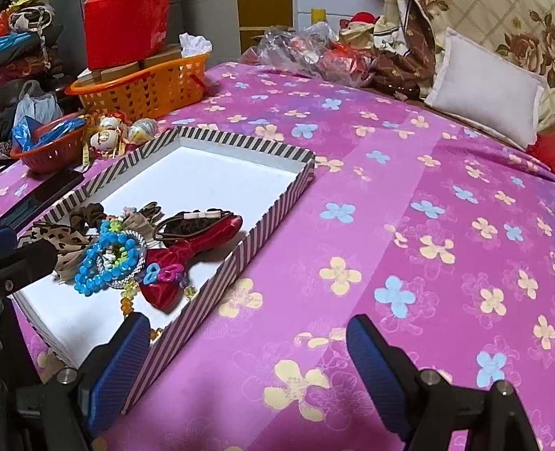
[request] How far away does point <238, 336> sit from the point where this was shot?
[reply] Roughly 8.0 inches
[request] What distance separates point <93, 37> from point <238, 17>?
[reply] Roughly 45.5 inches
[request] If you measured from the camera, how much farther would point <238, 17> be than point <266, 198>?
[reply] Roughly 36.1 inches
